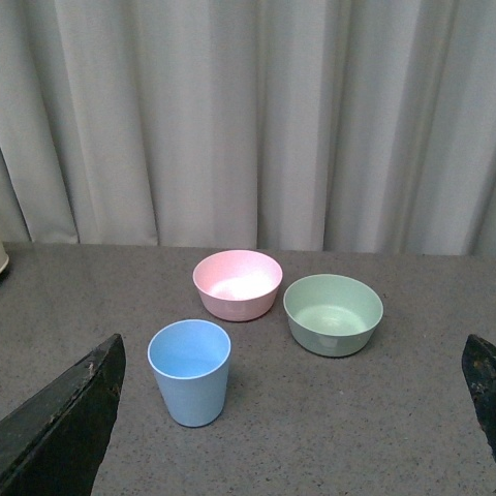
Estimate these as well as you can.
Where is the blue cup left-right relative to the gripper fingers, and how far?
Left: 7.2 cm.
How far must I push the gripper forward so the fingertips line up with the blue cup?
24.3 cm.
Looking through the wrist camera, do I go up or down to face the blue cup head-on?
Down.
